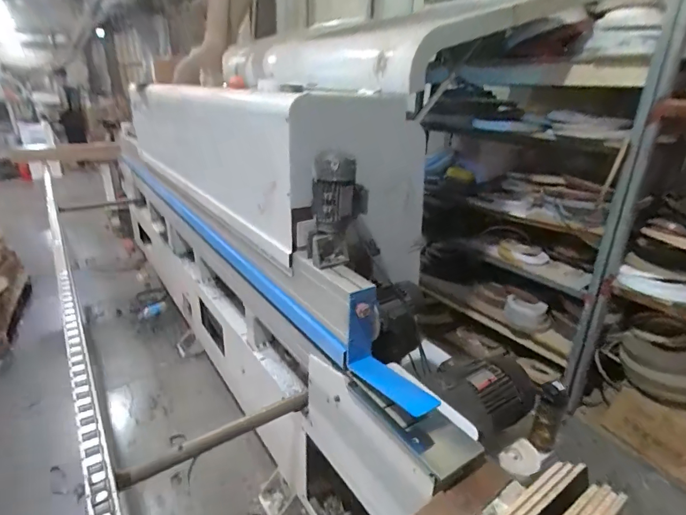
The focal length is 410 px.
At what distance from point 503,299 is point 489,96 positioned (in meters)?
1.139

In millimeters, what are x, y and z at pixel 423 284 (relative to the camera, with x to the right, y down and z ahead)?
(532, 175, 2699)

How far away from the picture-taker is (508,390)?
113.2 cm

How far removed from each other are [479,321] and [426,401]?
161.5 centimetres

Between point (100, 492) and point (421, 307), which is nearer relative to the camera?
point (100, 492)

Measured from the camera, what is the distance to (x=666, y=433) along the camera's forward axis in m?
1.760

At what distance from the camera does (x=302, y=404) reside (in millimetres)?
1286

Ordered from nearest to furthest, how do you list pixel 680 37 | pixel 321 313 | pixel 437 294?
pixel 321 313
pixel 680 37
pixel 437 294

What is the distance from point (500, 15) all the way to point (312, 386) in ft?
4.329

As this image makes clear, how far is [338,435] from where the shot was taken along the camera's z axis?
123.7cm

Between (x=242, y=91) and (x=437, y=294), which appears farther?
(x=437, y=294)

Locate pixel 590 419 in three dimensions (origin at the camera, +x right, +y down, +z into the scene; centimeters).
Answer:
(118.6, 77.7, 196.3)

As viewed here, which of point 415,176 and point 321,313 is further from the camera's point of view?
point 415,176

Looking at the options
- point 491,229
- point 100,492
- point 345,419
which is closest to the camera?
point 100,492

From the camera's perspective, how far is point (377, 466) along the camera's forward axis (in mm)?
1195

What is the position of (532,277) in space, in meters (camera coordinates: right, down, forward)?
(1.006, 0.104, 2.167)

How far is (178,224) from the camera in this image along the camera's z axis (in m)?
2.587

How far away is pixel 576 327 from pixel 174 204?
2.270 metres

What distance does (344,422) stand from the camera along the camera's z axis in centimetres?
122.6

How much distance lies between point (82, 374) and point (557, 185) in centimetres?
208.4

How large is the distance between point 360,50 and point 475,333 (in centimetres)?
172.5

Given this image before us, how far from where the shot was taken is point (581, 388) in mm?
2016

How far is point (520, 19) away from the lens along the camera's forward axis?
140.6 cm
